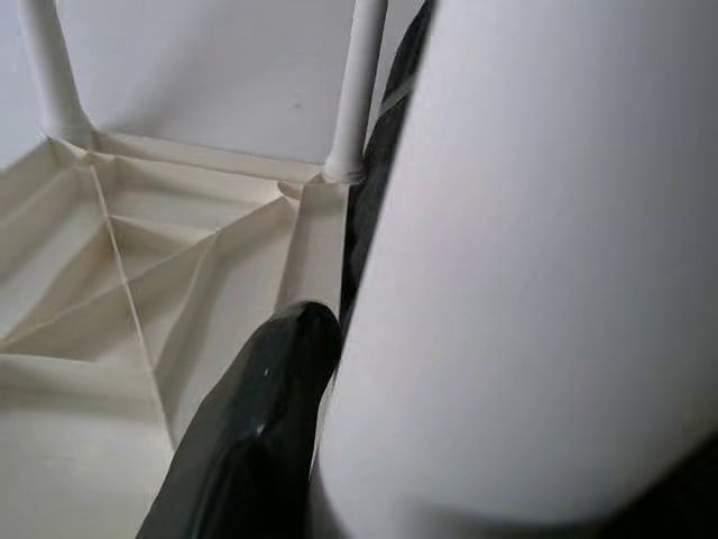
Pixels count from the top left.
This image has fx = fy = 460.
The range from the camera to pixel (327, 483) is 64 millimeters.
The range from the camera to pixel (646, 122) is 47 millimeters.
The range from the camera to pixel (603, 290) is 51 millimeters.
The range from the camera to pixel (700, 416) is 56 millimeters.
The range from the camera to pixel (699, 200) is 47 millimeters.
The range from the camera to pixel (631, 20) is 44 millimeters.
Pixel (656, 99) has a depth from the camera of 46 millimeters.
